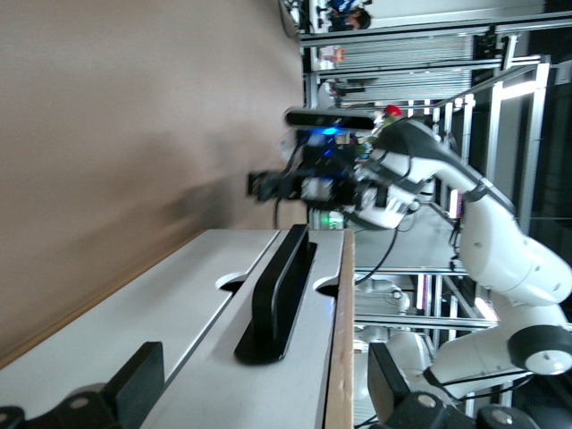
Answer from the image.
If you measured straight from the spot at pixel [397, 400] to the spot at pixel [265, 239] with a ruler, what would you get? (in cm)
~31.3 cm

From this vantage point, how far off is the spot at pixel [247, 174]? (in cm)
~69.3 cm

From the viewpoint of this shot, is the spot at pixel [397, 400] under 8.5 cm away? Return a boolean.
false

